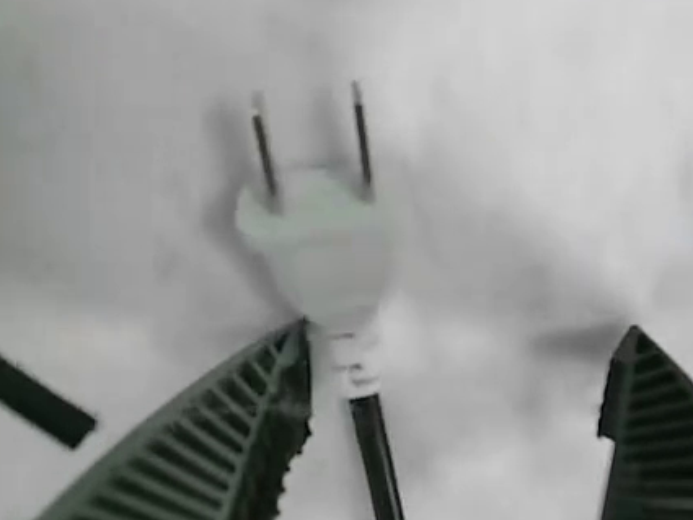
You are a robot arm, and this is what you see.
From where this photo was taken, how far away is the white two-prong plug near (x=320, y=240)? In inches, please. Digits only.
4.6

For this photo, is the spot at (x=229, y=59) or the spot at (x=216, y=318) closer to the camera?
spot at (x=229, y=59)

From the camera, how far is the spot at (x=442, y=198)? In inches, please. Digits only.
4.6

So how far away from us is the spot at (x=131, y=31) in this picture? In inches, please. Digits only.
3.9

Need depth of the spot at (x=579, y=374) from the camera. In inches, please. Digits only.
5.4

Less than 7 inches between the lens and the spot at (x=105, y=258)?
yes

